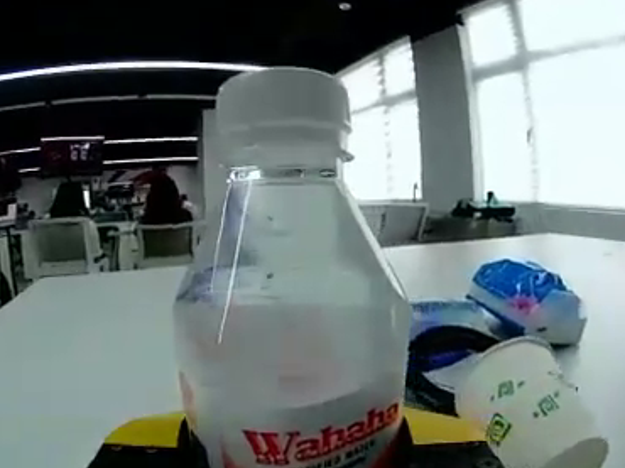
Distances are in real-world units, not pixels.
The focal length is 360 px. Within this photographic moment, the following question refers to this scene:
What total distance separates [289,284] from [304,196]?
23 millimetres

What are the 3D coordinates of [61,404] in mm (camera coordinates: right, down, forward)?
(-205, 137, 217)

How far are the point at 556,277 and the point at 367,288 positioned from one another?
33.9 cm

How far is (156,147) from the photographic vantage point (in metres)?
5.237

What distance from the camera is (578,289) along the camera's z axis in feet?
1.667

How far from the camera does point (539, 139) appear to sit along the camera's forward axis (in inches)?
92.09

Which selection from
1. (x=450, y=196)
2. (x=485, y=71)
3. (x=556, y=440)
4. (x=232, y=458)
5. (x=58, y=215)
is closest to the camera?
(x=232, y=458)

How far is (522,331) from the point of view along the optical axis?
0.301m

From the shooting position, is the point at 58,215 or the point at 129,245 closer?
the point at 58,215

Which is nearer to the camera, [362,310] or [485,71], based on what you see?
[362,310]

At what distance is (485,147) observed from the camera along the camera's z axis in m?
2.842

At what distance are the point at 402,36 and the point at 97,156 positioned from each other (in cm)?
355.2

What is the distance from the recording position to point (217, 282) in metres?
0.081

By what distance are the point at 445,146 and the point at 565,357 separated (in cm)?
324.7

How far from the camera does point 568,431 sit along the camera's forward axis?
0.353 feet

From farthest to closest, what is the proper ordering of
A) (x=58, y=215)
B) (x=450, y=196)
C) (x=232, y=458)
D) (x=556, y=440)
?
(x=450, y=196), (x=58, y=215), (x=556, y=440), (x=232, y=458)

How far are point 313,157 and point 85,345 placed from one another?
0.398m

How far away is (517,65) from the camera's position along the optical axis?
2406 millimetres

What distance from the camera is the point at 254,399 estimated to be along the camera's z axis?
72 millimetres

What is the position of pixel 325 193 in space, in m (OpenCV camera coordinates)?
(0.003, -0.010, 0.091)

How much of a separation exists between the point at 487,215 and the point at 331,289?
2768 mm

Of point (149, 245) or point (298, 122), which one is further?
point (149, 245)

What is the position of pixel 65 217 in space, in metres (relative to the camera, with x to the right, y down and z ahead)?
(-1.821, -0.145, 2.209)
